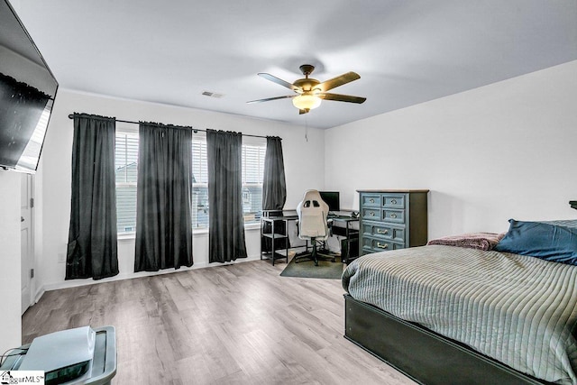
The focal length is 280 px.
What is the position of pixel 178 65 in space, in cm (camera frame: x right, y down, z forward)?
(-110, -127, 281)

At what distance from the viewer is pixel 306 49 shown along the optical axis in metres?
2.48

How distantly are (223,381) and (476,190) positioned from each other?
3410 mm

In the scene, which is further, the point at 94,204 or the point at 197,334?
the point at 94,204

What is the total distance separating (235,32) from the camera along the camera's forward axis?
7.30 feet

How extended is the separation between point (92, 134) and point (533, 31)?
4.73 m

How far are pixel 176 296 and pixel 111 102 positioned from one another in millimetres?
2744

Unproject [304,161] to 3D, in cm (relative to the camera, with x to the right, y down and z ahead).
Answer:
(32, -62, 568)

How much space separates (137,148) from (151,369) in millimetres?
3099

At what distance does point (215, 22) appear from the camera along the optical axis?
209 centimetres

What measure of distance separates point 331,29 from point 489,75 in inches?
79.8

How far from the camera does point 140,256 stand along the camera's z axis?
3975mm

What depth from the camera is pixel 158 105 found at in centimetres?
417

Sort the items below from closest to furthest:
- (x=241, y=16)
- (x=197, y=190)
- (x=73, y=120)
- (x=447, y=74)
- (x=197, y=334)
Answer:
(x=241, y=16)
(x=197, y=334)
(x=447, y=74)
(x=73, y=120)
(x=197, y=190)

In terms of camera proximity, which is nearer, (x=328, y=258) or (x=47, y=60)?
(x=47, y=60)

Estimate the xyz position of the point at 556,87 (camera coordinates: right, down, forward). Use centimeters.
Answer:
(268, -105, 281)

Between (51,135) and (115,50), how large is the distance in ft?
6.08

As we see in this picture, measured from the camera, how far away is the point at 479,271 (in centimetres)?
183

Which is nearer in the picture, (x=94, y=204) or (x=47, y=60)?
(x=47, y=60)

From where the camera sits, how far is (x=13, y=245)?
159 centimetres

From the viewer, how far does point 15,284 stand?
1629 mm

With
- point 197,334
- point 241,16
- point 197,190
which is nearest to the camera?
point 241,16

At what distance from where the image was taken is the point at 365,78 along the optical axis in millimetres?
3170
